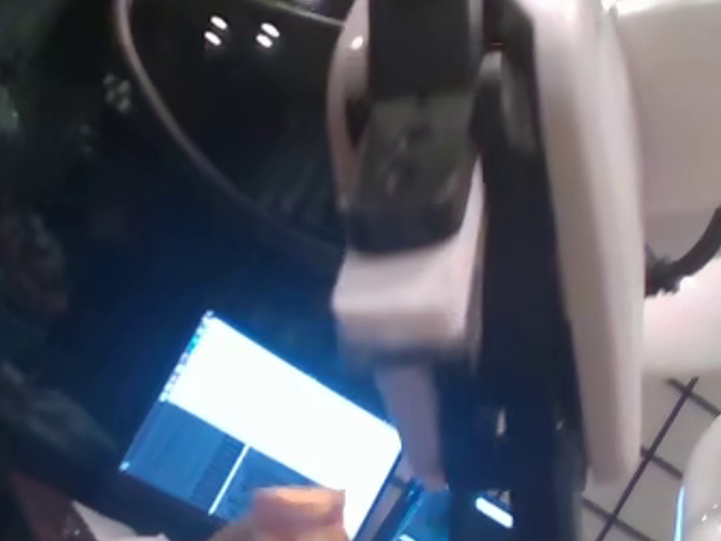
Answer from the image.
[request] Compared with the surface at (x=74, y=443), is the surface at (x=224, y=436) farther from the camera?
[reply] no
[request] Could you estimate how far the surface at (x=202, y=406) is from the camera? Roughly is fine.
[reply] about 2.3m
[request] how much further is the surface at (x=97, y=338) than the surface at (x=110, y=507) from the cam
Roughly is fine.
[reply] about 0.7m
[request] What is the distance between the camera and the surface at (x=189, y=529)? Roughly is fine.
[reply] about 2.3m
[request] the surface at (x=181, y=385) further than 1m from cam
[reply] yes
